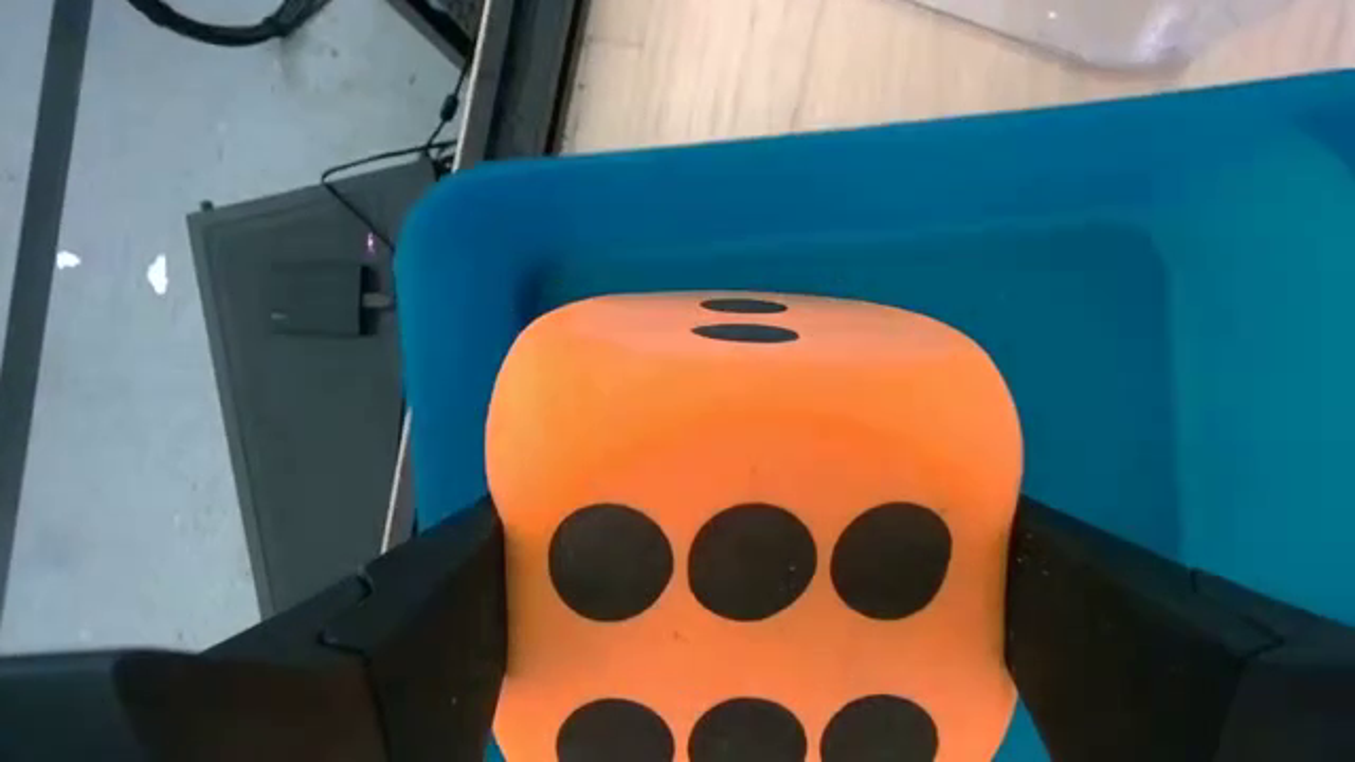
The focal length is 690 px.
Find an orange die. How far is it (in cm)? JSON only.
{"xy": [754, 528], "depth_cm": 8.5}
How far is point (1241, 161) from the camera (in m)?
0.139
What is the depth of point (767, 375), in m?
0.084
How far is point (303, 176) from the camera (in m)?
1.103
